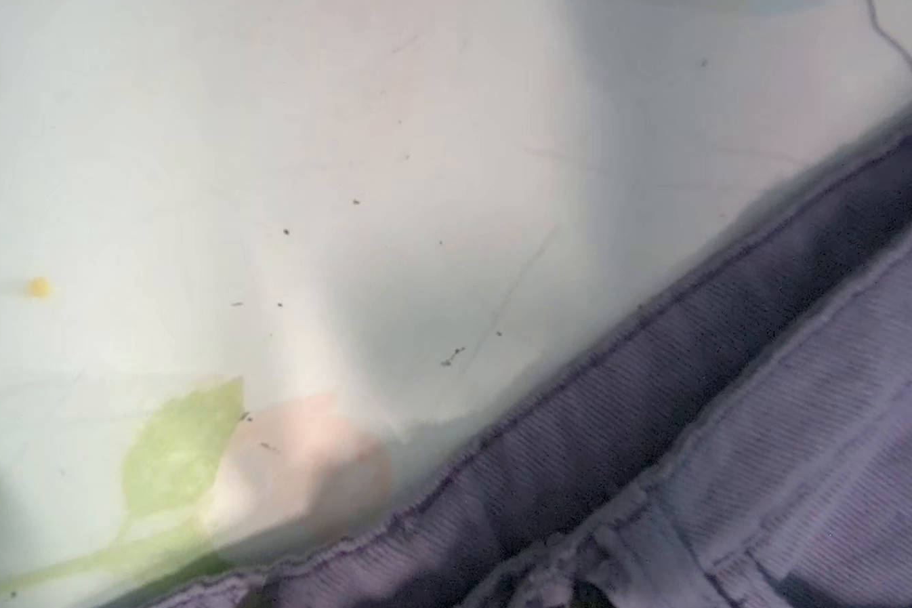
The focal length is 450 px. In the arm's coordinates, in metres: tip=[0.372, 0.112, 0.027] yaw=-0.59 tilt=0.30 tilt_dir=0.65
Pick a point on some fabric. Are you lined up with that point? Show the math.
Fabric: pixel (906, 335)
Spot straight below the gripper: (411, 544)
Gap right in the image ~ 0.111 m
Gap up in the image ~ 0.047 m
Image right, in the arm's axes = (cos(yaw), sin(yaw)) = (cos(-0.59), sin(-0.59)) = (0.831, -0.556)
Image up, in the arm's axes = (-sin(yaw), cos(yaw)) = (0.556, 0.831)
Move = gap right * image right + gap up * image up = 0.111 * (0.831, -0.556) + 0.047 * (0.556, 0.831) = (0.118, -0.023) m
Goal = tip + move = (0.372, 0.112) + (0.118, -0.023) = (0.490, 0.089) m
Length of the move = sqrt(0.118**2 + (-0.023)**2) = 0.120 m
Lined up (within 0.02 m)? 0.120 >= 0.02, so no
